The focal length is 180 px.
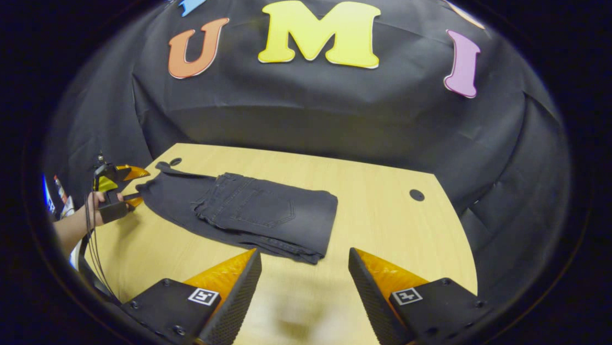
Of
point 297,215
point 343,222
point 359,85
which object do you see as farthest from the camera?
point 359,85

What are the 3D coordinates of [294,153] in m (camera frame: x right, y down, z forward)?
(-0.043, -0.078, 0.644)

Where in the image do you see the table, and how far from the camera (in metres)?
(392, 220), 0.391 metres

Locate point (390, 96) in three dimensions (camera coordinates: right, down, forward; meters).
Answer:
(0.250, -0.260, 0.435)

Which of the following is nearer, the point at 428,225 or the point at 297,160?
the point at 428,225

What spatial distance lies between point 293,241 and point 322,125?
410mm

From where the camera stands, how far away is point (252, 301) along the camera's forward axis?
0.21 metres

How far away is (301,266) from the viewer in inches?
11.40

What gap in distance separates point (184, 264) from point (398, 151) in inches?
28.35

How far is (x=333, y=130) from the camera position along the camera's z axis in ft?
1.82

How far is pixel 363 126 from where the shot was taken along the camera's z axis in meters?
0.52

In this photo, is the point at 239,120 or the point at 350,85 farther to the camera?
the point at 239,120

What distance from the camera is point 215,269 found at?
0.10 meters

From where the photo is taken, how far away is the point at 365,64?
394 millimetres

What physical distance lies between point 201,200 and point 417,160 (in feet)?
2.35

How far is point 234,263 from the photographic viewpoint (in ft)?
0.36

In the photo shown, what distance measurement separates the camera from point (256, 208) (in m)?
0.35

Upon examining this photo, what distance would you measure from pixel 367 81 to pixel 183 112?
0.69 metres
